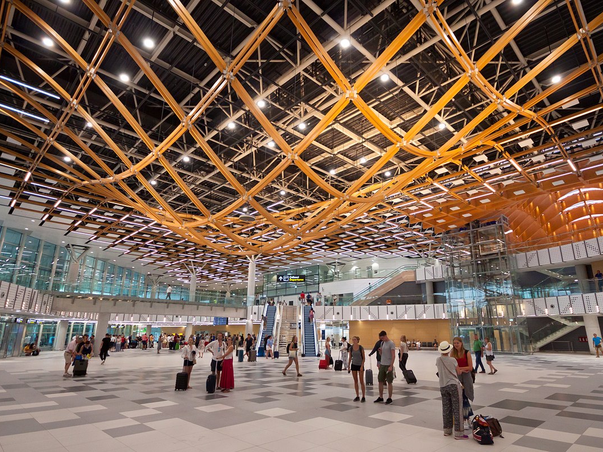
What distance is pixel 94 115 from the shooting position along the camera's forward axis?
1451 cm

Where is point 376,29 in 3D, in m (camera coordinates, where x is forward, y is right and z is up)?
(10.43, 2.24, 5.88)

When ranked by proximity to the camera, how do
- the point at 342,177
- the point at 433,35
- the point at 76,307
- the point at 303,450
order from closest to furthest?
the point at 303,450 → the point at 433,35 → the point at 342,177 → the point at 76,307

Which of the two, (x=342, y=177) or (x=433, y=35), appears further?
(x=342, y=177)

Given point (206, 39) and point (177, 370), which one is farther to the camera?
point (177, 370)

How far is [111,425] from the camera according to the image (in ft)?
20.0

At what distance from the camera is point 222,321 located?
1495 inches

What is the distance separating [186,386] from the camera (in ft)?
33.5

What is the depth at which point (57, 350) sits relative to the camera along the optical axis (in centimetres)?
3444

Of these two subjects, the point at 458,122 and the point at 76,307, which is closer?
the point at 458,122

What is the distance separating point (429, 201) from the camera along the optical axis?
24.1 metres

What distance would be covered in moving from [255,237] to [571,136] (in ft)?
68.1

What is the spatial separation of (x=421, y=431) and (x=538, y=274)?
36.5m

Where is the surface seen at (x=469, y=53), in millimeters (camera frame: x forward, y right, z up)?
(11590, 5525, 5676)

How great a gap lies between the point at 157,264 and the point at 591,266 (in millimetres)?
45069

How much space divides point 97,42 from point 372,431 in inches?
508

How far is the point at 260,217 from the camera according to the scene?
23.0 meters

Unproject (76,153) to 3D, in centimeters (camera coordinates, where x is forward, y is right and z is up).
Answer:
(1828, -1214, 387)

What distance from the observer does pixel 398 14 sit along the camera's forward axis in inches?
415

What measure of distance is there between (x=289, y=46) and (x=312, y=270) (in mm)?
43945

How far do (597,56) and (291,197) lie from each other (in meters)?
16.7

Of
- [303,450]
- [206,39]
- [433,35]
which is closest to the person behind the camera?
[303,450]

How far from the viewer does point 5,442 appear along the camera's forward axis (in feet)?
16.3
